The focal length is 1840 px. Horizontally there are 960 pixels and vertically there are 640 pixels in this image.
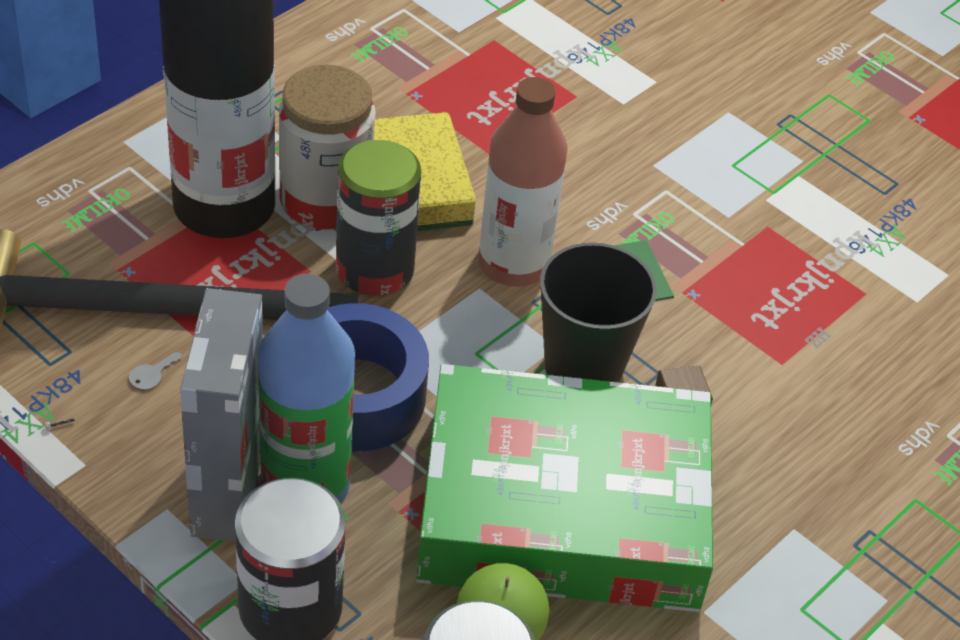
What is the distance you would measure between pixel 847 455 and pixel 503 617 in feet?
1.259

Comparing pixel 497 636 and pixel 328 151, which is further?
pixel 328 151

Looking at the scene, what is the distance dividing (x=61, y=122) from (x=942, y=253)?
1.606m

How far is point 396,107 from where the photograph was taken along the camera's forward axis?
1.683 m

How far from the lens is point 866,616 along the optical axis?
4.431ft

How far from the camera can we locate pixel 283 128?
1.506 m

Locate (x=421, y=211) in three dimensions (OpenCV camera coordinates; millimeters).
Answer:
(-50, -92, 1561)

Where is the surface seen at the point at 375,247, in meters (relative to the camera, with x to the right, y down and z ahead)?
(-0.084, -0.058, 1.477)

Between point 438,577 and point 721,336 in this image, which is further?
point 721,336

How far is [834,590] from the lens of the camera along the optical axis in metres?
1.364

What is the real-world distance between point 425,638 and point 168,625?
3.651 ft

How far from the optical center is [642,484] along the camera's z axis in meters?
1.343

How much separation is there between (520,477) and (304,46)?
0.574 meters

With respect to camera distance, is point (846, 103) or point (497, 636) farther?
point (846, 103)

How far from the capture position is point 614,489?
1.338 m

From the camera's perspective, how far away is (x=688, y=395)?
1.403 m

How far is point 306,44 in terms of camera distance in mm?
1733

